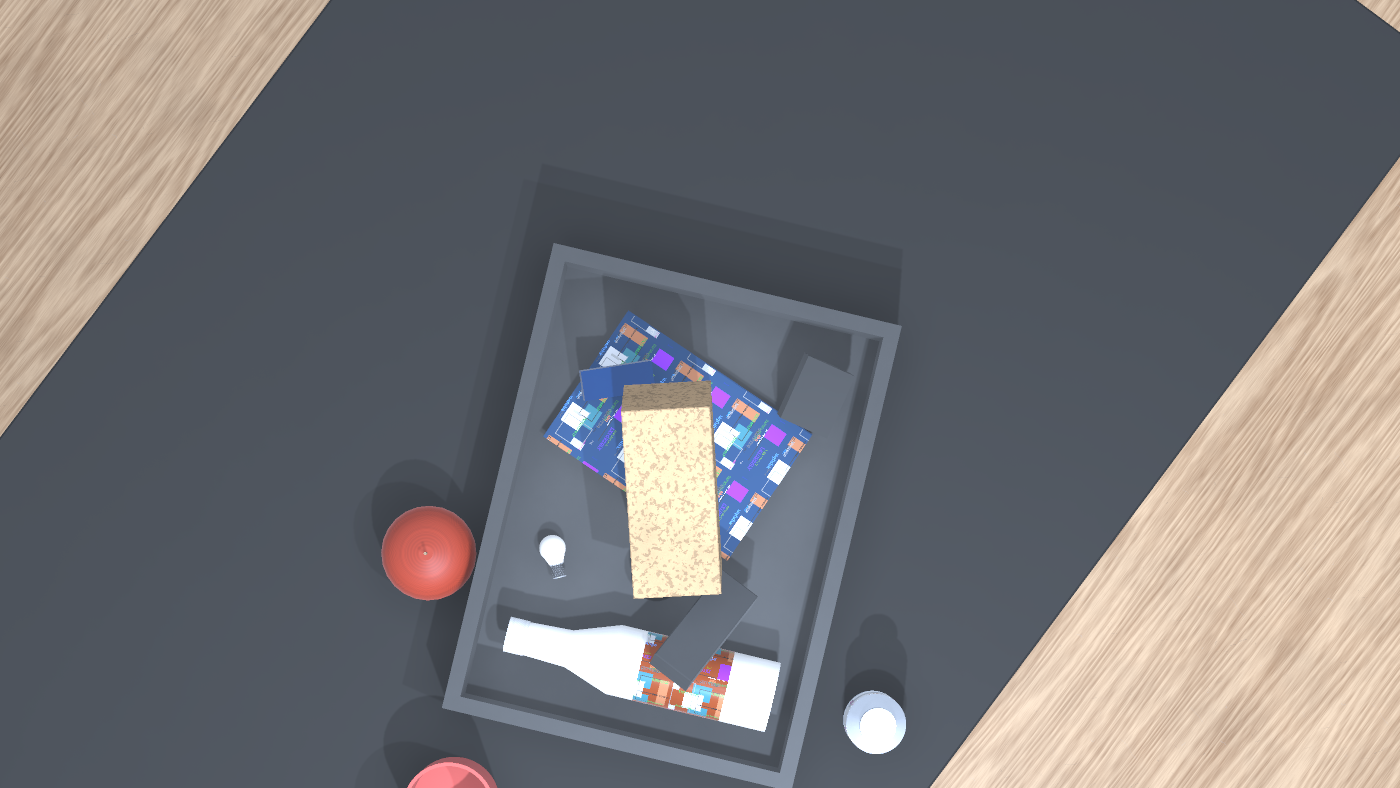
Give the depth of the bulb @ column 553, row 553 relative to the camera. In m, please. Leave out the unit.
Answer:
3.37
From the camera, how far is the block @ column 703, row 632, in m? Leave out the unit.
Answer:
3.31
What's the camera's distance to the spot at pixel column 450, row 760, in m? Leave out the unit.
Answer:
3.34
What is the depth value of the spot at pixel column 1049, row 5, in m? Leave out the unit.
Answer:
3.41
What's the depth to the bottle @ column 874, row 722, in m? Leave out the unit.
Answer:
3.29
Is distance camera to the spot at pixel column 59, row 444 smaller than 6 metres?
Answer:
Yes.
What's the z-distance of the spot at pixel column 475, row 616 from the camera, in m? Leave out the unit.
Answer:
3.32
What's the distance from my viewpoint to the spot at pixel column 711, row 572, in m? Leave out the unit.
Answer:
3.26
